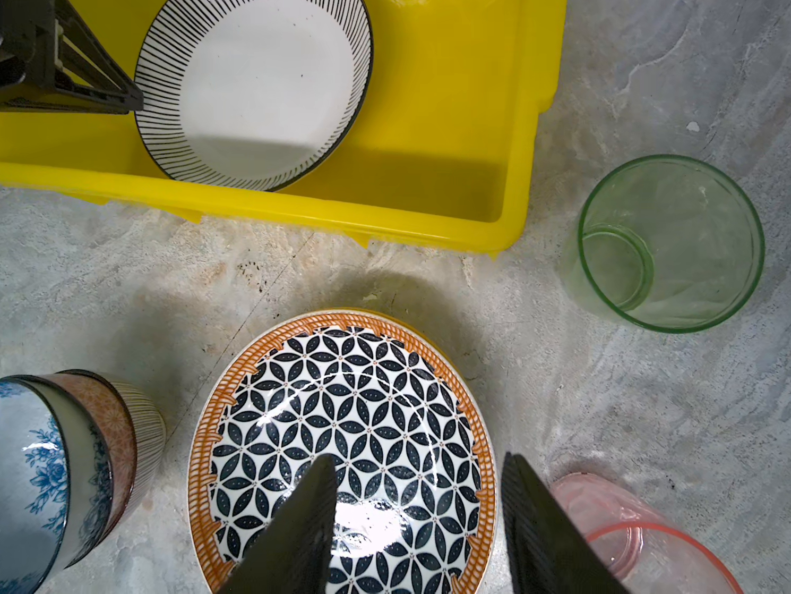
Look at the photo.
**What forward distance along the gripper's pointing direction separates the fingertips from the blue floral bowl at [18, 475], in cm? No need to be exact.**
roughly 10 centimetres

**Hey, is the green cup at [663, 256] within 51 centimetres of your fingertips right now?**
yes

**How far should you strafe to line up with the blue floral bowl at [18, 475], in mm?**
273 millimetres to the left

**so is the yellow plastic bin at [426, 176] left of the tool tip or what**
no

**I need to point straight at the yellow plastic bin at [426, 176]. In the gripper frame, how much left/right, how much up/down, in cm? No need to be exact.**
1 centimetre to the right, 2 centimetres up

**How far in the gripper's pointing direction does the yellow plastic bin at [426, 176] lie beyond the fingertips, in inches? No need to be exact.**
roughly 9 inches

